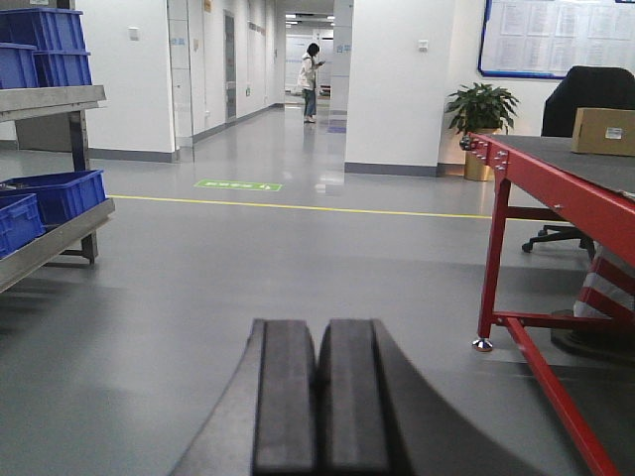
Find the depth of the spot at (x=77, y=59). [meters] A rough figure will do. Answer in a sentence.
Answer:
From the viewpoint of this photo, the spot at (x=77, y=59) is 2.1 meters away.
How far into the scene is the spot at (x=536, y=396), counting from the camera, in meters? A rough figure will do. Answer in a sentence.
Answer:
In this image, the depth of the spot at (x=536, y=396) is roughly 1.6 meters.
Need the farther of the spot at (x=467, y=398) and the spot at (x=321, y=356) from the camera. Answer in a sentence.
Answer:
For the spot at (x=467, y=398) versus the spot at (x=321, y=356), the deeper object is the spot at (x=467, y=398).
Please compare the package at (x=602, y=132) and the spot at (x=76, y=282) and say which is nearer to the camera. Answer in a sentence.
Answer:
In the depth comparison of the package at (x=602, y=132) and the spot at (x=76, y=282), the closer one is the package at (x=602, y=132).
